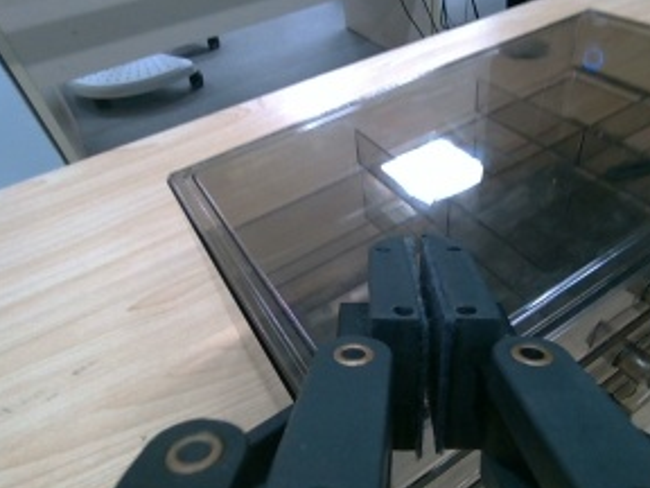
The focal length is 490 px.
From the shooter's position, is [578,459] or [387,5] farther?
[387,5]

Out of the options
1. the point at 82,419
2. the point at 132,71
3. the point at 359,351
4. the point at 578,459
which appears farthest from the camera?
the point at 132,71

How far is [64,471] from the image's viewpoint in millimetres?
219

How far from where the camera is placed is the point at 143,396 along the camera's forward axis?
0.24 metres

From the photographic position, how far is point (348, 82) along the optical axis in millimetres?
442

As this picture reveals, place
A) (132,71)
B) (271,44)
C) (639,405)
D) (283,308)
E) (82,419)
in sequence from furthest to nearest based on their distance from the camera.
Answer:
(271,44) > (132,71) > (82,419) > (639,405) > (283,308)

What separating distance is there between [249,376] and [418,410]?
6.70 inches

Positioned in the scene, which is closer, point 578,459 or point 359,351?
point 578,459

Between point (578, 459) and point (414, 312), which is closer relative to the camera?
point (578, 459)

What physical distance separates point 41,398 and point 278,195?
0.513 feet

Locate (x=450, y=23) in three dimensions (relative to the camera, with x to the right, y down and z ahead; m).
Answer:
(0.439, -0.769, 1.682)

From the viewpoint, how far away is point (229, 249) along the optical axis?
0.487 ft

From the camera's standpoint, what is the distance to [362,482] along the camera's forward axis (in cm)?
4.9

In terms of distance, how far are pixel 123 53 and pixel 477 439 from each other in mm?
1384

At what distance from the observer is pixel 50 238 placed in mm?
338

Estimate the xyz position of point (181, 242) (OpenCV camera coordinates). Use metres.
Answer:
(-0.089, -0.001, 0.316)

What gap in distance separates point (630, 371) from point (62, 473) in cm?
23.1

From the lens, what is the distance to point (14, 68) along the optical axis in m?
1.15

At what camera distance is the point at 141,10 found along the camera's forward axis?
4.019ft

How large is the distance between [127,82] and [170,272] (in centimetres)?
156.6

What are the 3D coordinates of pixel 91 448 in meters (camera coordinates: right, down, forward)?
(-0.103, 0.091, 0.224)

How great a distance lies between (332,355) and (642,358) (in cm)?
13.3

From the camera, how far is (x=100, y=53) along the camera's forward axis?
123.3 cm
